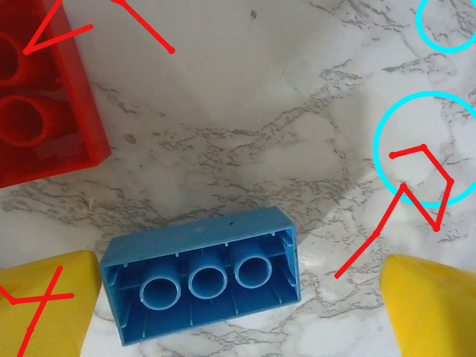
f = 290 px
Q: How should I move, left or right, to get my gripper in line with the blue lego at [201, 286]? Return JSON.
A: {"result": "left"}
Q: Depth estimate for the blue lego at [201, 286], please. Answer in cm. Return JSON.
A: {"result_cm": 9.9}
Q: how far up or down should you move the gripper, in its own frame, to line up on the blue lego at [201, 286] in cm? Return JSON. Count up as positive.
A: {"up_cm": -0.9}
